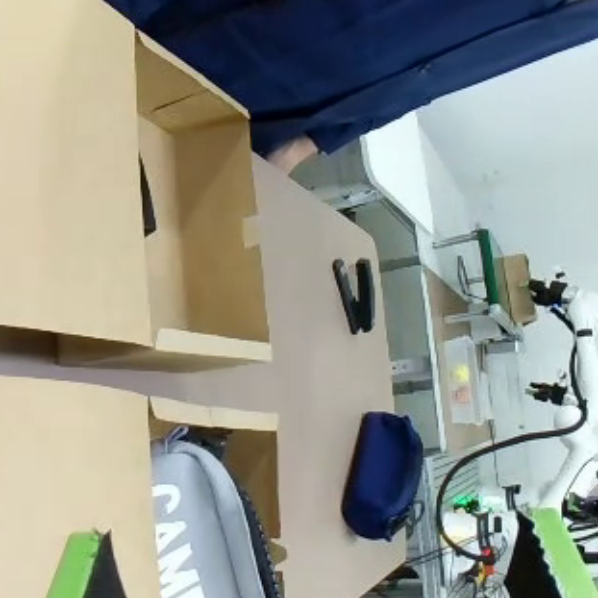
What would you say the width of the navy pouch is?

105 millimeters

How far would I have to move to get from the navy pouch located at (387, 464) to the box located at (62, 95) in a straight line?

762 millimeters

How much distance separates the camera from the box located at (62, 95)?

382 millimeters

